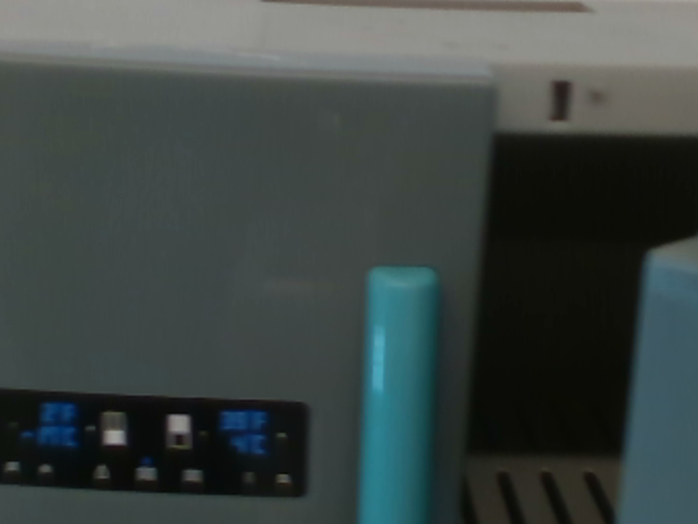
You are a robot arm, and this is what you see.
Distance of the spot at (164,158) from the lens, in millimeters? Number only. 310
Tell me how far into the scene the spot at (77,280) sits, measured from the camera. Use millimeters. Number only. 317
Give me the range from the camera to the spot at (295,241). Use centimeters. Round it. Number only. 32
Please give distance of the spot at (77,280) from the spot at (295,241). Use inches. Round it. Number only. 2
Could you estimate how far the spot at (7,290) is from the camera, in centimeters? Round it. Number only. 32
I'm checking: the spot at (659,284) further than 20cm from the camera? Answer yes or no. yes
